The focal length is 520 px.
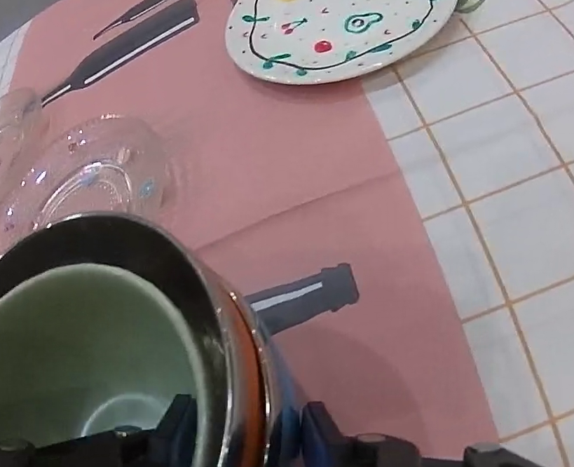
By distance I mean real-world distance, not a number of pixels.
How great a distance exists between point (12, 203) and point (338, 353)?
0.265m

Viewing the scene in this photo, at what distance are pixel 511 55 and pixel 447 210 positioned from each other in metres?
0.097

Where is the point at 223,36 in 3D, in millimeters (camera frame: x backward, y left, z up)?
(-332, 40, 132)

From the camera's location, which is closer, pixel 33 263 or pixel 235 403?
pixel 235 403

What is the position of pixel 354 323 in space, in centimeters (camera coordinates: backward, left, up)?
(-20.4, -2.7, -3.5)

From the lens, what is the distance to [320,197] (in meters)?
0.239

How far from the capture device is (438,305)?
0.195 metres

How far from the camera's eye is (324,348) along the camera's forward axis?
0.204m

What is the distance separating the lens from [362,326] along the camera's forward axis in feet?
0.665

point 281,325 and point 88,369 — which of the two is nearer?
point 88,369

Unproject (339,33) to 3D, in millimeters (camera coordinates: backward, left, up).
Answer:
(-282, -31, 113)

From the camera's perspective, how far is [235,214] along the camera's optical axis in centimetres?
25.4

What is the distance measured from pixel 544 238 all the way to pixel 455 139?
2.46 inches

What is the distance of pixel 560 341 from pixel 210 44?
0.904 ft

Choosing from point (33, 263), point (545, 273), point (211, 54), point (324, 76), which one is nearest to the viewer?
point (33, 263)

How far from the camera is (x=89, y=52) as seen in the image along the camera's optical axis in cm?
40.4

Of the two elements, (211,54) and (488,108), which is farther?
(211,54)

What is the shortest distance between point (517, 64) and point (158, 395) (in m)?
0.220

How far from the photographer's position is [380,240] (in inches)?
8.58

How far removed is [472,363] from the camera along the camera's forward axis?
179 mm

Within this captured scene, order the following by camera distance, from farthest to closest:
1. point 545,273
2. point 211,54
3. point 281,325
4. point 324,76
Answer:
point 211,54, point 324,76, point 281,325, point 545,273

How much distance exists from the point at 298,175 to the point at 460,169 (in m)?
0.076

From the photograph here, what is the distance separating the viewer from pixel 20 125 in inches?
15.16
